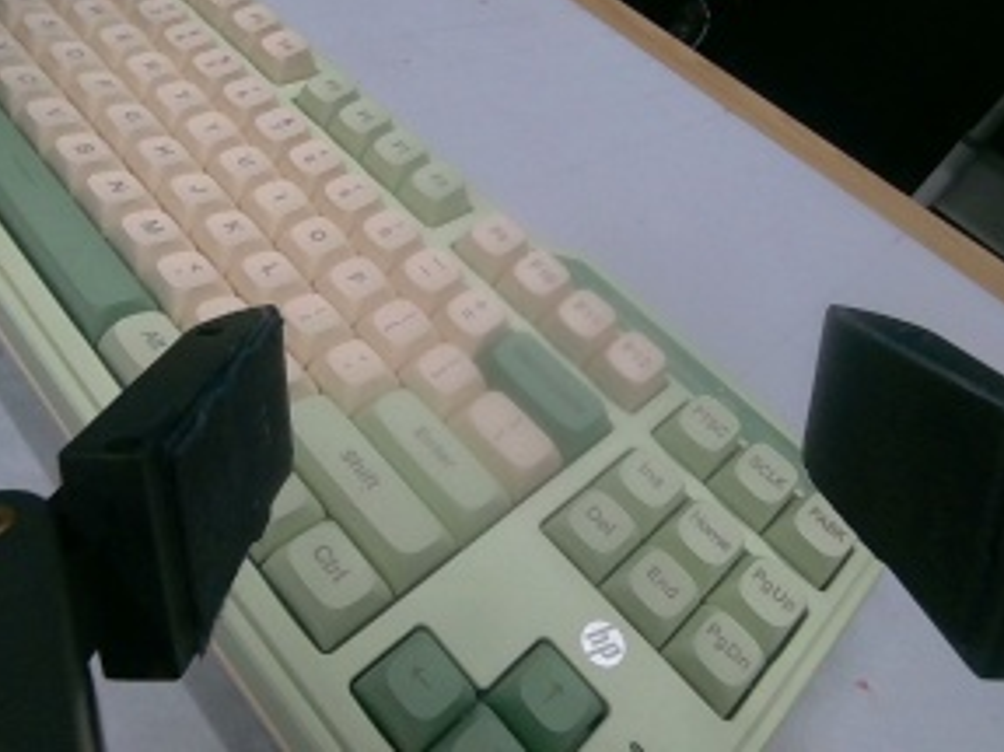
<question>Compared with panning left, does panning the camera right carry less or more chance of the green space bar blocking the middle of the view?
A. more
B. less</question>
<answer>B</answer>
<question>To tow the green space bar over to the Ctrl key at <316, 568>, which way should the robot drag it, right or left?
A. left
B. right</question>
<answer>B</answer>
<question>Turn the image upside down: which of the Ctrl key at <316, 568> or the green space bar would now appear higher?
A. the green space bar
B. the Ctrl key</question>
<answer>B</answer>
